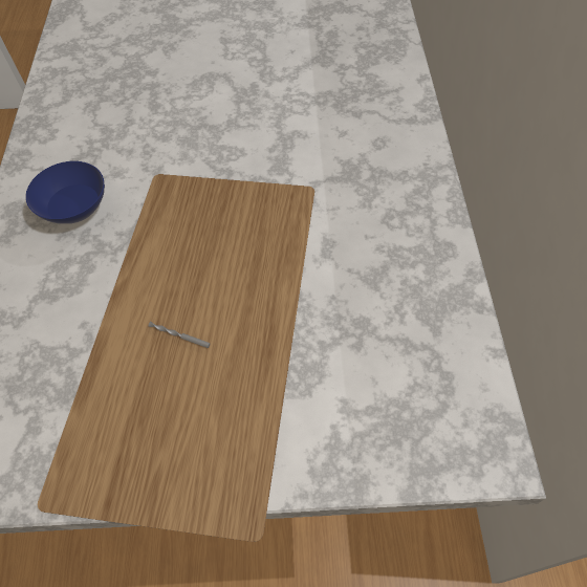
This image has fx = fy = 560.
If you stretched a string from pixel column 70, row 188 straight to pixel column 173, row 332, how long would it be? 24.6 cm
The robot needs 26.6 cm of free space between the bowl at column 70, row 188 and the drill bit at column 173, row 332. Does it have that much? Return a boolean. false
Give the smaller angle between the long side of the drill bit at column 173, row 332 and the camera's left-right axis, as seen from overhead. 22 deg
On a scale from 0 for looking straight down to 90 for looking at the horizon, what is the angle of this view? 32 deg
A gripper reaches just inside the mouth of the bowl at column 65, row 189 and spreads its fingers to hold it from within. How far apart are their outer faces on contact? 8.6 cm
